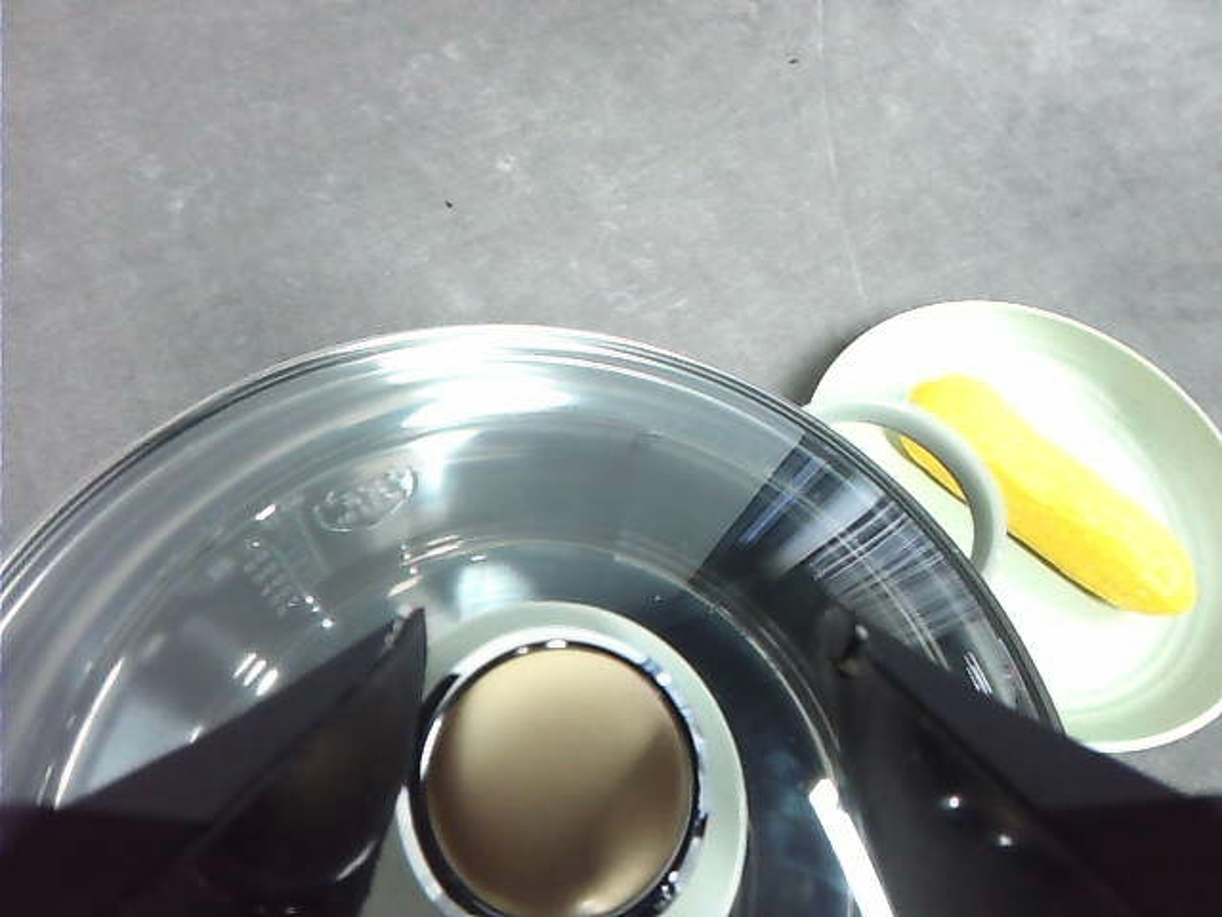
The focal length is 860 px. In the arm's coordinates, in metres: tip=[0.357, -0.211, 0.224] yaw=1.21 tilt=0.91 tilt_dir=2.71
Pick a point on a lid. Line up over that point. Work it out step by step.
Lid: pixel (531, 486)
Where the gripper would land: (623, 697)
Offset right in the picture: about -0.019 m
Offset up in the picture: about 0.072 m
Picture right, in the arm's axes = (cos(yaw), sin(yaw)) = (cos(1.21), sin(1.21)) = (0.353, 0.936)
Picture up, in the arm's axes = (-sin(yaw), cos(yaw)) = (-0.936, 0.353)
Move = offset right * picture right + offset up * picture up = -0.019 * (0.353, 0.936) + 0.072 * (-0.936, 0.353) = (-0.074, 0.008) m
New position = tip + move = (0.357, -0.211) + (-0.074, 0.008) = (0.283, -0.203) m
Distance to move = sqrt((-0.074)^2 + 0.008^2) = 0.074 m
Lined up to begin with (within 0.02 m)? 0.074 >= 0.02, so no
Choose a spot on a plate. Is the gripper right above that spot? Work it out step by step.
Plate: pixel (1135, 679)
Where the gripper would land: (623, 697)
Offset right in the picture: about 0.224 m
Offset up in the picture: about 0.069 m
Picture right, in the arm's axes = (cos(yaw), sin(yaw)) = (cos(1.21), sin(1.21)) = (0.353, 0.936)
Picture up, in the arm's axes = (-sin(yaw), cos(yaw)) = (-0.936, 0.353)
Move = offset right * picture right + offset up * picture up = 0.224 * (0.353, 0.936) + 0.069 * (-0.936, 0.353) = (0.014, 0.234) m
New position = tip + move = (0.357, -0.211) + (0.014, 0.234) = (0.371, 0.023) m
Distance to move = sqrt(0.014^2 + 0.234^2) = 0.234 m
Lined up (within 0.02 m)? 0.234 >= 0.02, so no
